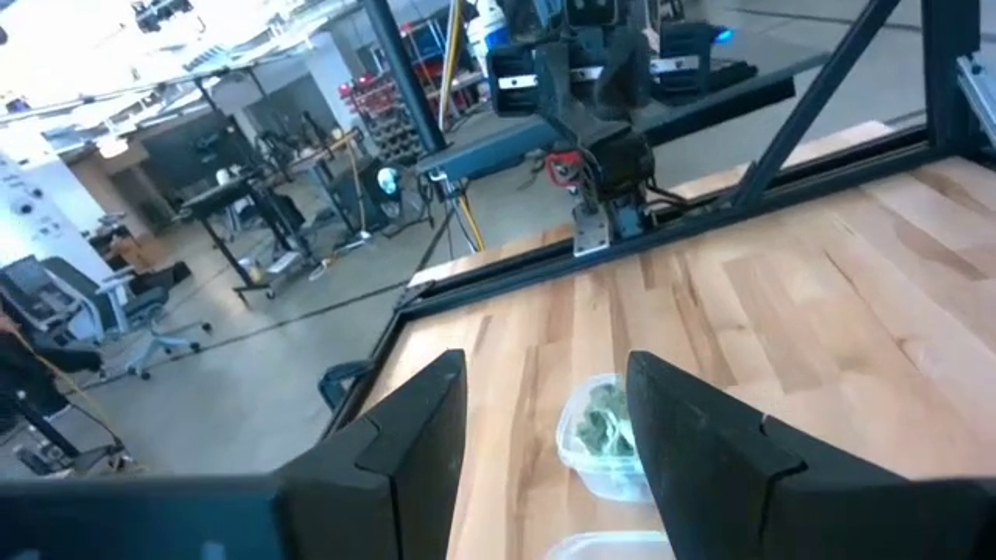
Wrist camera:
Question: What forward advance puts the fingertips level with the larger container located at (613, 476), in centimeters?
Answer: 17.1cm

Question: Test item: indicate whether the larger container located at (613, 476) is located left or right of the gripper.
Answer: right

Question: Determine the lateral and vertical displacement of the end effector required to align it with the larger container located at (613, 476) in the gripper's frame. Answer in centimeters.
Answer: 6.2cm right, 17.6cm down

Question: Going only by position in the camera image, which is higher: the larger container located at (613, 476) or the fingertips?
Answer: the fingertips

